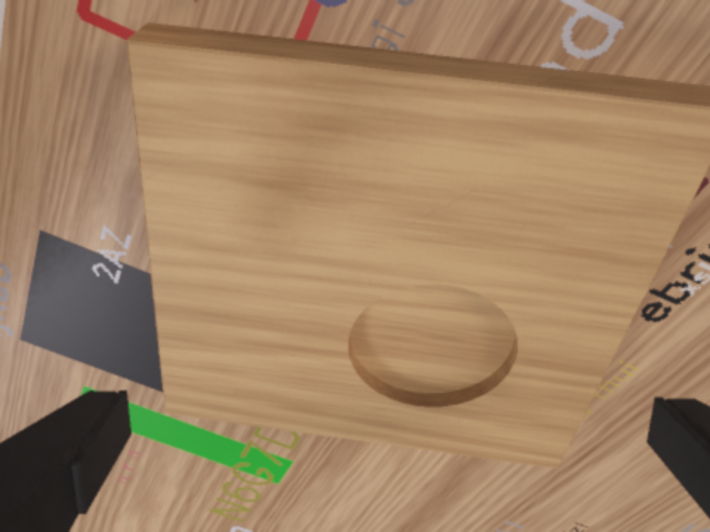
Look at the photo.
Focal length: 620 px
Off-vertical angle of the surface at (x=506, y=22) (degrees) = 90
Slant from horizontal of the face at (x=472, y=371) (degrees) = 0
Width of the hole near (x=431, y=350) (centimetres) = 4.1
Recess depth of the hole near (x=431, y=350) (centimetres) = 0.5
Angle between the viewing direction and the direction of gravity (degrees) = 36
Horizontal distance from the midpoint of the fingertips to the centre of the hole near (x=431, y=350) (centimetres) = 1.3
